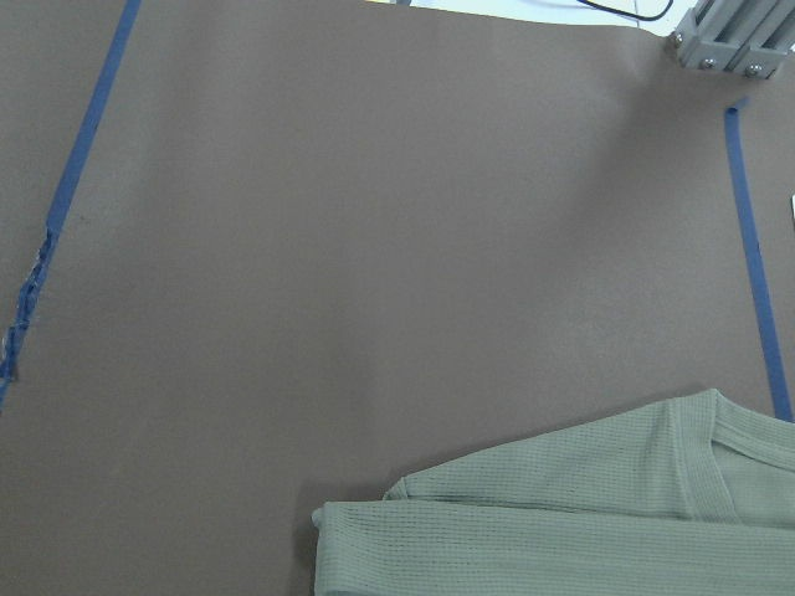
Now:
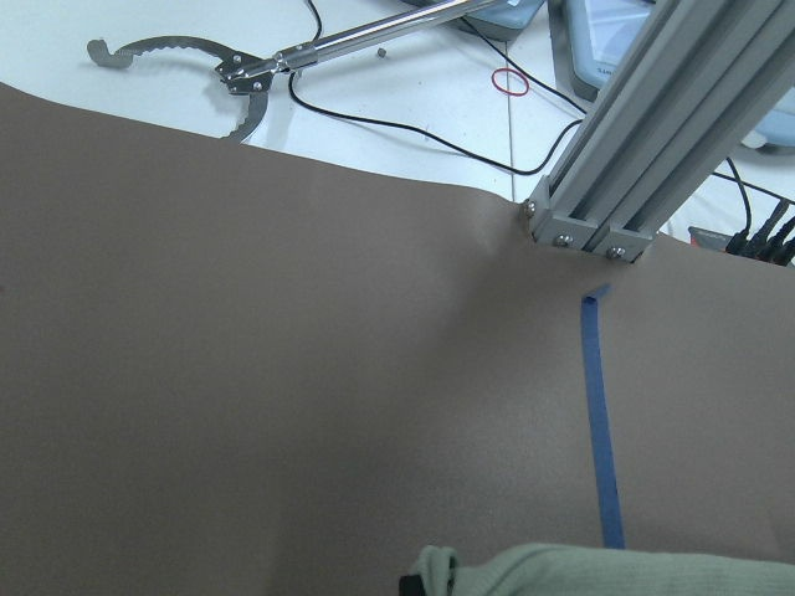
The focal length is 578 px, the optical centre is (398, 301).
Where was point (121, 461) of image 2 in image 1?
[404, 241]
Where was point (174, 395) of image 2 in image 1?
[428, 198]
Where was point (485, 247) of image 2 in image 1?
[639, 76]
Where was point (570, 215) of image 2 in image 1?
[715, 39]
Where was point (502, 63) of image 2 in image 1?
out of view
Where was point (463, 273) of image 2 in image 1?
[624, 98]
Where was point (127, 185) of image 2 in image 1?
[355, 52]
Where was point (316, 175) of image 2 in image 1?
[493, 30]
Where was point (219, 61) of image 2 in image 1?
out of view
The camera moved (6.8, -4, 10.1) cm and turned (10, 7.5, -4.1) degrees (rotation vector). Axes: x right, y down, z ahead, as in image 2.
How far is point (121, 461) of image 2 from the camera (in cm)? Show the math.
Same point in image 1: (404, 241)
Lens distortion: small
Without the rotation = (404, 241) rotated by (-10, -7.5, 4.1) degrees = (329, 340)
Parallax in x = 329 - 121 = 208 px
Pixels from centre = 329 - 398 = -69 px
Depth = (focal length × move right - pixels from centre × move ahead) / parallax = (578 × 6.8 - (-69) × 10.1) / 208 = (3930.4 - (-696.9)) / 208 = 4627.3 / 208 = 22.2 cm
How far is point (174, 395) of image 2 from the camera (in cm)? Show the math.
Same point in image 1: (428, 198)
Lens distortion: small
Without the rotation = (428, 198) rotated by (-10, -7.5, 4.1) degrees = (356, 300)
Parallax in x = 356 - 174 = 182 px
Pixels from centre = 356 - 398 = -42 px
Depth = (focal length × move right - pixels from centre × move ahead) / parallax = (578 × 6.8 - (-42) × 10.1) / 182 = (3930.4 - (-424.2)) / 182 = 4354.6 / 182 = 23.9 cm
